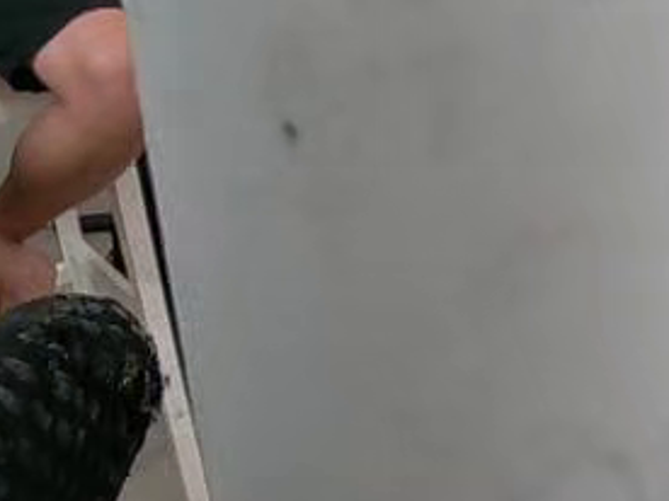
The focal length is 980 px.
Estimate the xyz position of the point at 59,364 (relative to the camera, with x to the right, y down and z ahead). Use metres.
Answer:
(-0.023, 0.010, 0.083)

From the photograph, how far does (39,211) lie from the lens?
1012 millimetres

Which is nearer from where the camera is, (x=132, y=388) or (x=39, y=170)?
(x=132, y=388)

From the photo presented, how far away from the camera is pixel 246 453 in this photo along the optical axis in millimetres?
63

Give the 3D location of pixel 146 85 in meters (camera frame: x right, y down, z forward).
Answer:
(-0.012, -0.011, 0.064)

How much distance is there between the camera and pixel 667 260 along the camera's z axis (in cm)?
5.5

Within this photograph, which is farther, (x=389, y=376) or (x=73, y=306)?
(x=73, y=306)

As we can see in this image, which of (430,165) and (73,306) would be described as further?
(73,306)

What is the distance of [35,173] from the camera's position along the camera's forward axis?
3.215 ft

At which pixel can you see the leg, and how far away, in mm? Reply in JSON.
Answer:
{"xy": [456, 185], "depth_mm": 52}

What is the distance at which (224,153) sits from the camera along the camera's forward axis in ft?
0.189

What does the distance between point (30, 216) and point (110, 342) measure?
970mm

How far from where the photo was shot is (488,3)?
0.160ft

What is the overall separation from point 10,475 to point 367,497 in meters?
0.027

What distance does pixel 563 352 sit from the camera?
0.182ft

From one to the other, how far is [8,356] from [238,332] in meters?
0.027

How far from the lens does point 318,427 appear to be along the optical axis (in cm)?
6.0

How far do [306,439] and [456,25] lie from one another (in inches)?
1.07
